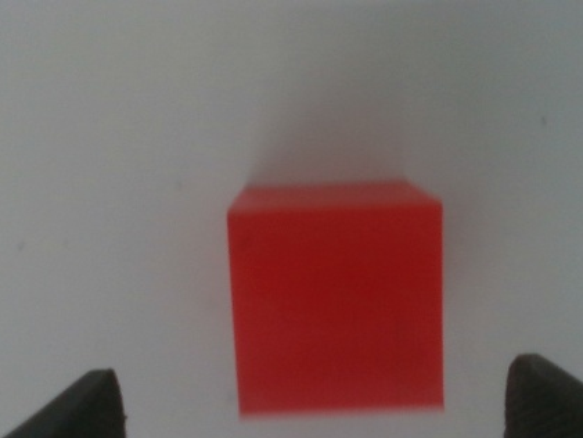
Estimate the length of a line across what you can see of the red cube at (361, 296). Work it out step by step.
Physical span: about 4.9 cm
Edges: (231, 302), (442, 293)
Span in the image = sqrt((442 - 231)^2 + (302 - 293)^2) = 211 px
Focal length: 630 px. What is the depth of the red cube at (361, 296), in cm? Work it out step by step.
Distance = focal length * physical span / span in the image = 630 * 4.9 / 211 = 14.6 cm
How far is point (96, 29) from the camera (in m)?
0.177
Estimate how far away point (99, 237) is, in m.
0.188
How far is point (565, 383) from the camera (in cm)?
10.1
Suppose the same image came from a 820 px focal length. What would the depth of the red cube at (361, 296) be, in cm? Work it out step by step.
Distance = focal length * physical span / span in the image = 820 * 4.9 / 211 = 19.0 cm
